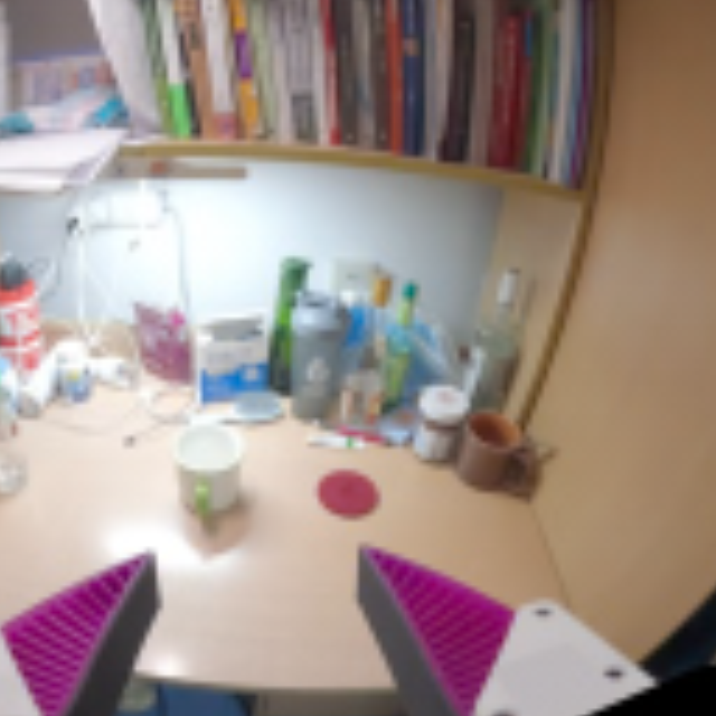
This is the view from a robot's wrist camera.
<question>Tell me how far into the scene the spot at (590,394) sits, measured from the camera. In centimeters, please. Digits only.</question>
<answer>63.1</answer>
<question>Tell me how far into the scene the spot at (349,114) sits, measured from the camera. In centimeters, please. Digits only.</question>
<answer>56.0</answer>
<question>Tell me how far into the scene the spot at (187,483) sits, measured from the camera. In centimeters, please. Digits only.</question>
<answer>59.6</answer>
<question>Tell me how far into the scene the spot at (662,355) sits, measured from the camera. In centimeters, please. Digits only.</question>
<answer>47.9</answer>
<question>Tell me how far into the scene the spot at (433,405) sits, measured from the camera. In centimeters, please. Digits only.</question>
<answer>76.9</answer>
